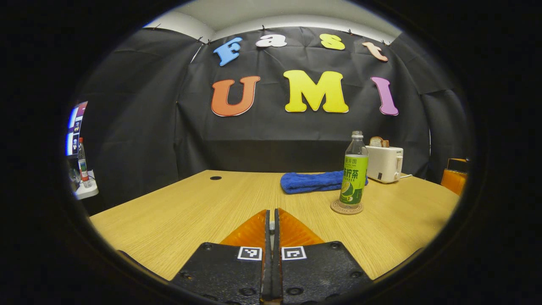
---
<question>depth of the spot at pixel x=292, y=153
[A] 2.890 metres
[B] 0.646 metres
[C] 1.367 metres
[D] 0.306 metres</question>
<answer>B</answer>
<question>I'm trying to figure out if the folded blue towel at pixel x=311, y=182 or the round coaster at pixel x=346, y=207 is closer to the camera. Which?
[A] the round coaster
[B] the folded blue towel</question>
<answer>A</answer>
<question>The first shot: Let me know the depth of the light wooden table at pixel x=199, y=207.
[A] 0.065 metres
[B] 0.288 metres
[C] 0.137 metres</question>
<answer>B</answer>
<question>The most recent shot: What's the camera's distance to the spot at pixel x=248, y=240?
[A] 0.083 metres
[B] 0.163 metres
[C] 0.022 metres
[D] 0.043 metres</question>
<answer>A</answer>
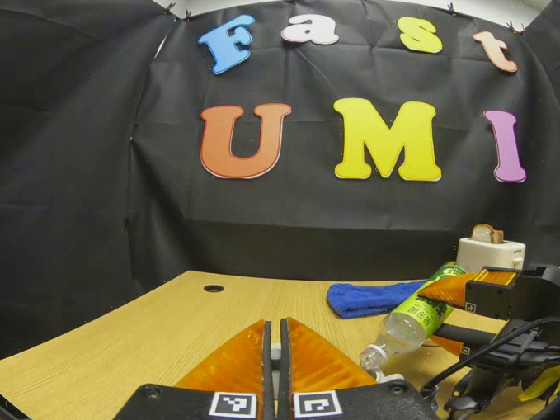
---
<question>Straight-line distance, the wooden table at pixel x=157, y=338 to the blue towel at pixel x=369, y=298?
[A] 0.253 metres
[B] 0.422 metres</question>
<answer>B</answer>
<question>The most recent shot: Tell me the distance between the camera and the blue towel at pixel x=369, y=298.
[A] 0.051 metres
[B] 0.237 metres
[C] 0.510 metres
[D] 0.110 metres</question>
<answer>C</answer>
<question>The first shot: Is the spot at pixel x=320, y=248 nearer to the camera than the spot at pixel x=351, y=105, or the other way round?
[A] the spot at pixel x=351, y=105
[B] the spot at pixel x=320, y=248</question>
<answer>B</answer>
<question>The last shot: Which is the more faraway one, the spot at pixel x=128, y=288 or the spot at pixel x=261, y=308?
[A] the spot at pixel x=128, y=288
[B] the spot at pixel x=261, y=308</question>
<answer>A</answer>
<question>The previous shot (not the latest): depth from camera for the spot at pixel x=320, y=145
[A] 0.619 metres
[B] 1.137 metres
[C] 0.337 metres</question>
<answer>A</answer>
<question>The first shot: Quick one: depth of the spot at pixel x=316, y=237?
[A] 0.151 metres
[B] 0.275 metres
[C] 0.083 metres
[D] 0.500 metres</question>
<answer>C</answer>
